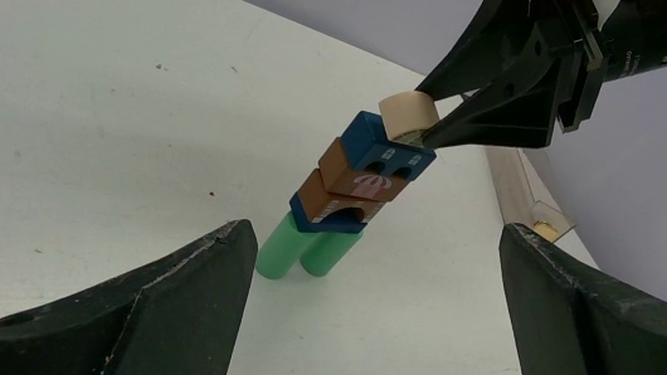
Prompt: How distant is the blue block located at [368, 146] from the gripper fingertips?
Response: 6.9 inches

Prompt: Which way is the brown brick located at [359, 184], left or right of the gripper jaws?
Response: left

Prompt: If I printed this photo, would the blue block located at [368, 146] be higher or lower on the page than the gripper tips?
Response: higher

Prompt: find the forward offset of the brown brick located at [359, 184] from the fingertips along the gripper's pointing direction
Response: 5.4 inches

